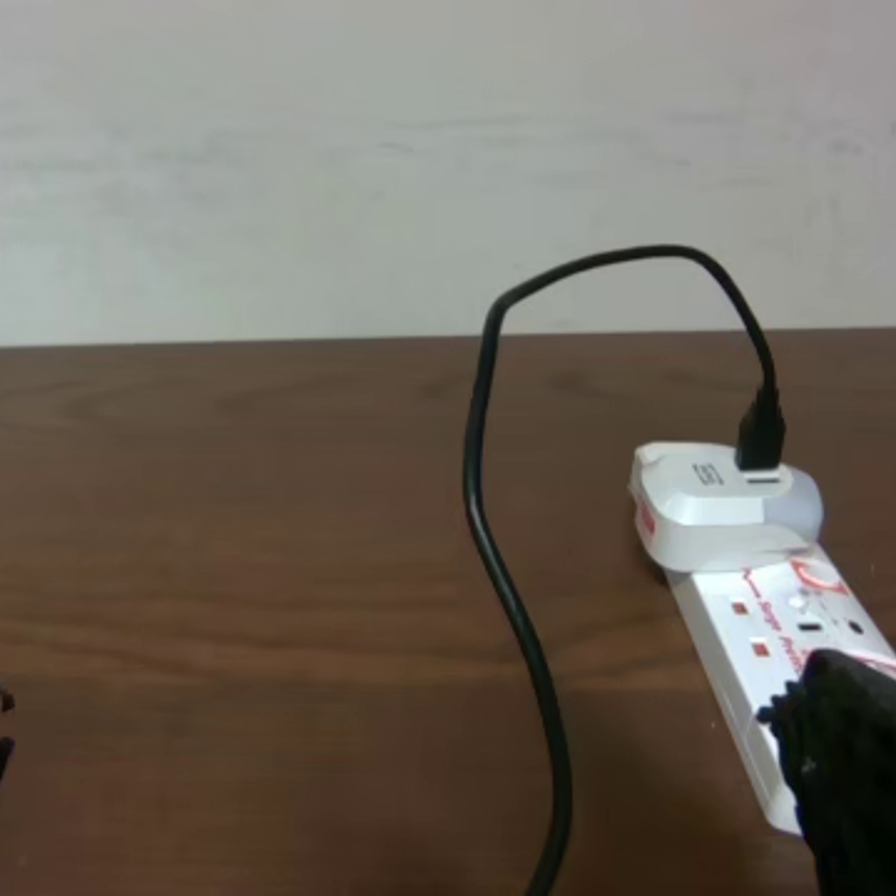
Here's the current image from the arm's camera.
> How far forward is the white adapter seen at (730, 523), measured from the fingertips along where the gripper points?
213 millimeters
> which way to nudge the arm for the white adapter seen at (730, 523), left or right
right
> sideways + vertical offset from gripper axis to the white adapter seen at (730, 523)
right by 146 millimeters / down by 94 millimeters
